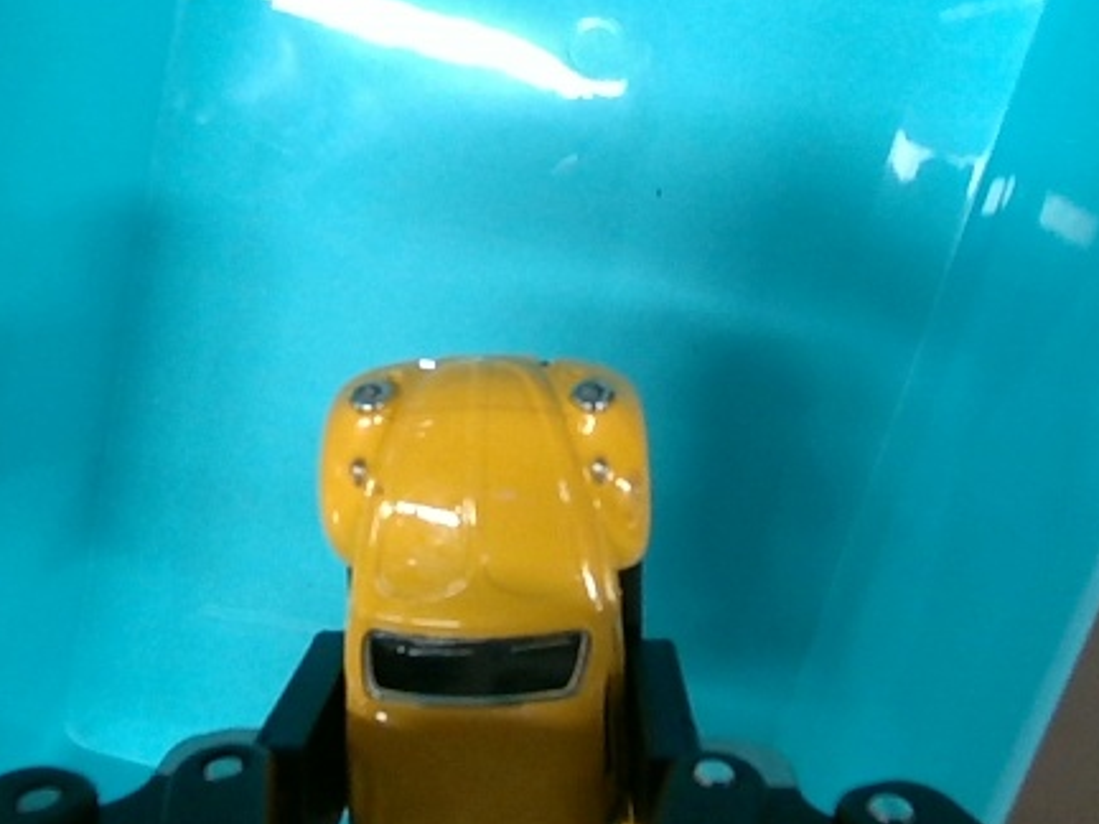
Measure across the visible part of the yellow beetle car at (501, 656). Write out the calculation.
Real span ≈ 3.6 cm
Endpoints: (347, 656), (624, 656)
Apparent span = 624 − 347 = 277 px
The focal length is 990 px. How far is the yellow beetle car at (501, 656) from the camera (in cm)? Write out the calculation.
Depth = focal length × real span ÷ apparent span = 990 × 3.6 ÷ 277 = 12.9 cm
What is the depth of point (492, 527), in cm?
12.6
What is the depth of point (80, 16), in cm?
21.8
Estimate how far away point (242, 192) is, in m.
0.272
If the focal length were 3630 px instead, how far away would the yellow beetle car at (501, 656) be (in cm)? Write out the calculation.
Depth = focal length × real span ÷ apparent span = 3630 × 3.6 ÷ 277 = 47.2 cm
